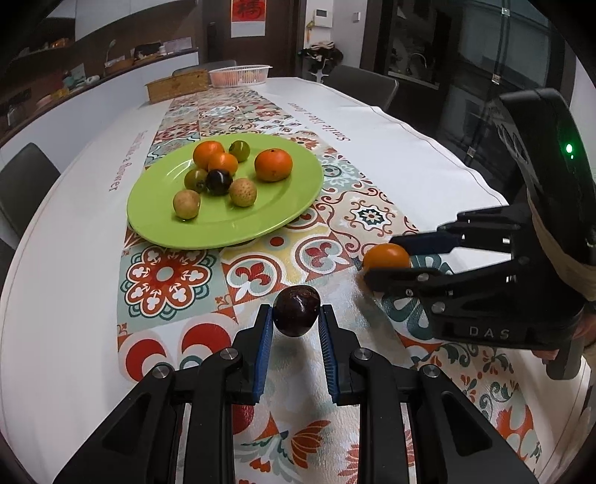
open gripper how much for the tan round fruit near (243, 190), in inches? Maybe 1.0 inches.
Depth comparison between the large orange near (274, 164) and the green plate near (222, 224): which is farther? My answer is the large orange.
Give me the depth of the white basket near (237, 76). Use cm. Roughly 65.9 centimetres from the viewpoint.
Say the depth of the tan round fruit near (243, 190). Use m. The tan round fruit near (243, 190) sits about 0.198 metres away.
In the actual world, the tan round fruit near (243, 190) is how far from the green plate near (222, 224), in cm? Estimated: 3.7 centimetres.
